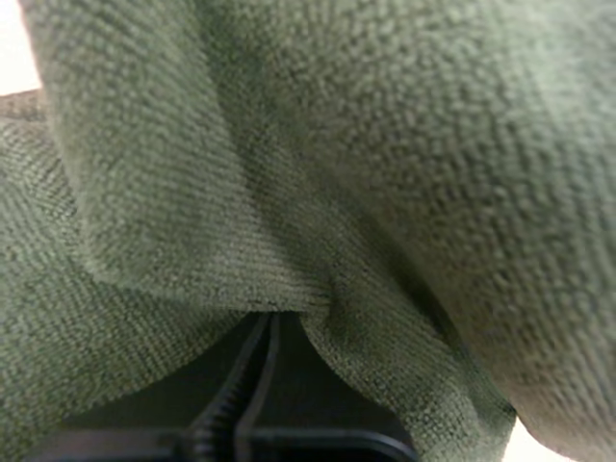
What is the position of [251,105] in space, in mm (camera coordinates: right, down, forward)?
(-16, -31, 94)

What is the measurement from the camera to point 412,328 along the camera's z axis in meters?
0.119

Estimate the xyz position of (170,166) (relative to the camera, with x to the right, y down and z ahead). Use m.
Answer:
(-0.036, -0.016, 0.093)

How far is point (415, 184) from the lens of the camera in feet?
0.258

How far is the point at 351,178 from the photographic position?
0.295ft

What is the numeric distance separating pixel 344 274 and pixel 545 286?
56 millimetres

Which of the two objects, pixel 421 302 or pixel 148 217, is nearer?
pixel 148 217

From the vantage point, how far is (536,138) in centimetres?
6.7

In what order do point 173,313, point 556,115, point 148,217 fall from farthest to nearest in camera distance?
1. point 173,313
2. point 148,217
3. point 556,115

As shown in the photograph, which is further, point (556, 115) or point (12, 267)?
point (12, 267)

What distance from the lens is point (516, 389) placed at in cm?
9.7

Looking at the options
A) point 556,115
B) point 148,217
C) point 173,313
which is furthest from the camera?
point 173,313

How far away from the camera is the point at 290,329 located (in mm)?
103

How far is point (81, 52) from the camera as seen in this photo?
0.255 feet

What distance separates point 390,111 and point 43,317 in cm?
11.2

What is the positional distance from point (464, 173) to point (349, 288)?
57 mm

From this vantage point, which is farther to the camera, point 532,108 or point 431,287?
point 431,287

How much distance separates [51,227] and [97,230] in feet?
0.089

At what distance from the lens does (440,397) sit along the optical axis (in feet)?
0.397

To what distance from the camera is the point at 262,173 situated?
104 mm

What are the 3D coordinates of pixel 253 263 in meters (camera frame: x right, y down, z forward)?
(-0.018, 0.010, 0.113)

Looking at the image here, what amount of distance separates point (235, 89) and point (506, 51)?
0.199 ft

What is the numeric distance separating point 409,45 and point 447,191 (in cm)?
2.9
